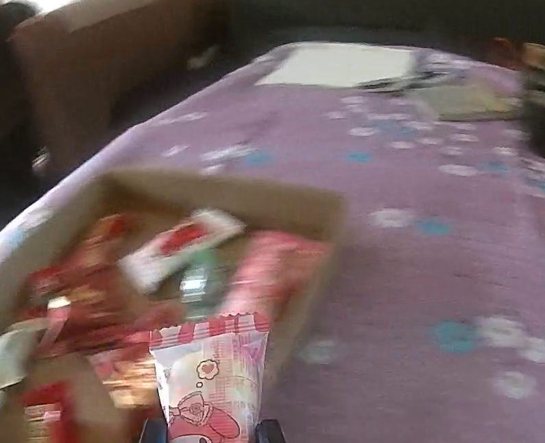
In this image, the depth of the spot at 72,22 is roughly 44.4 inches.
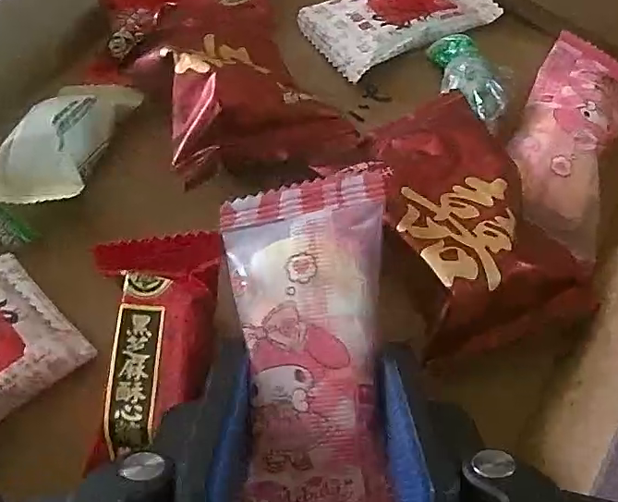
In this image, the depth of the spot at 108,135 is roughly 6.3 inches.
